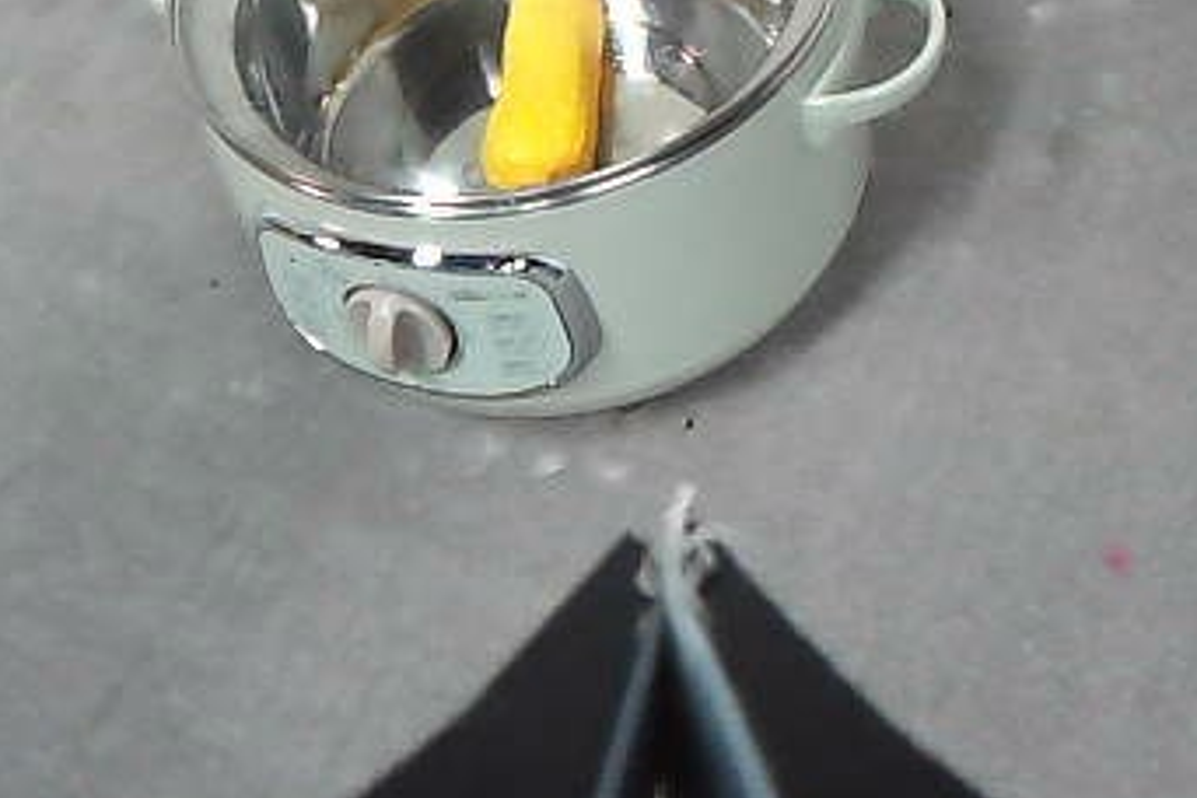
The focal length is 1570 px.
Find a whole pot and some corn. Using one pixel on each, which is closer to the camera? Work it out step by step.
Whole pot: at (533, 236), depth ≈ 49.4 cm
Corn: at (551, 64), depth ≈ 59.4 cm
Depths: 49.4 < 59.4
Closer to the camera: whole pot
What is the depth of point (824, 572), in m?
0.545
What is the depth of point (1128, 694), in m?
0.506
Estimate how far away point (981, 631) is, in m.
0.525
